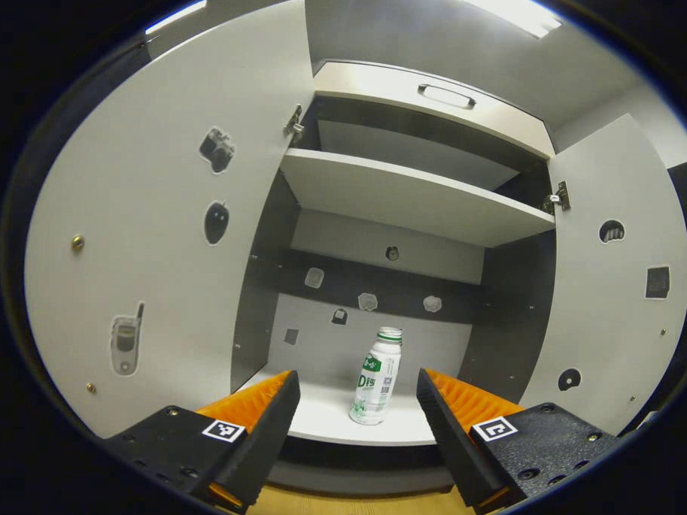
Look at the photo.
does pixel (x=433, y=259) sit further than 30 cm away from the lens Yes.
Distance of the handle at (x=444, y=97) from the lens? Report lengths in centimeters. 31.7 cm.
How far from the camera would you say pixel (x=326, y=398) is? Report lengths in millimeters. 404 mm.
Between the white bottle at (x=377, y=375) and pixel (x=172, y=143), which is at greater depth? The white bottle at (x=377, y=375).
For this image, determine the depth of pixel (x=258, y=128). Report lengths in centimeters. 21.8 cm.
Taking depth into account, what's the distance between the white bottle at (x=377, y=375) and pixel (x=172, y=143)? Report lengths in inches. 15.3 in.
